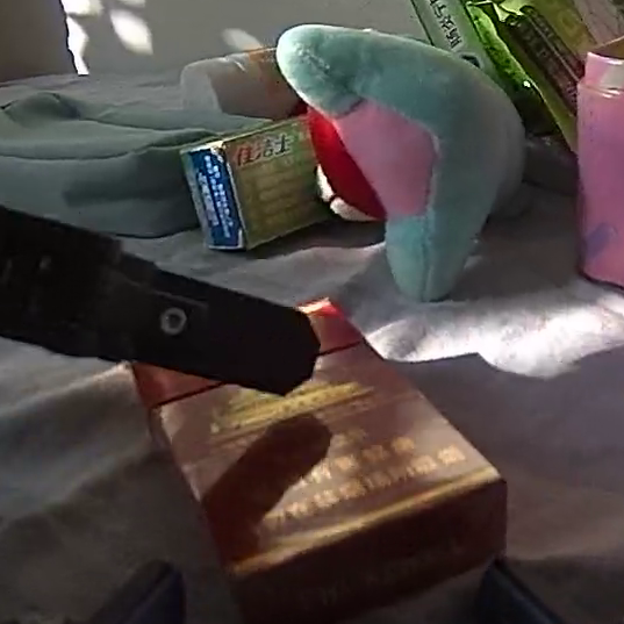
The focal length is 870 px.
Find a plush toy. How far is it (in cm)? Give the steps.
Pixel: (421, 140)
Edge pixels: (332, 27), (480, 230)
Span in pixels = √((480 - 332)² + (230 - 27)²) = 251 px
Physical span ≈ 7.7 cm
Depth = focal length × physical span / span in pixels = 870 × 7.7 / 251 = 26.7 cm
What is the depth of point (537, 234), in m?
0.301
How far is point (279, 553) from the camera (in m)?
0.132
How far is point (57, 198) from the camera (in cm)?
35.1
